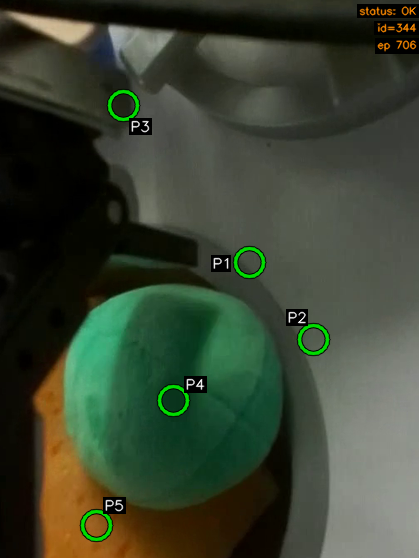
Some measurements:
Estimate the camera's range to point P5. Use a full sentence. The distance from the camera to point P5 is 18 centimetres.
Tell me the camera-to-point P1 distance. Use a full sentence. Looking through the camera, point P1 is about 20 centimetres away.
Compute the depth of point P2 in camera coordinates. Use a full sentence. Measured from the camera, point P2 is 18 centimetres away.
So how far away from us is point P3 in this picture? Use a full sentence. The camera sees point P3 at a depth of 12 centimetres.
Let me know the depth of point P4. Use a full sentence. Along the camera's viewing axis, point P4 is 16 centimetres out.
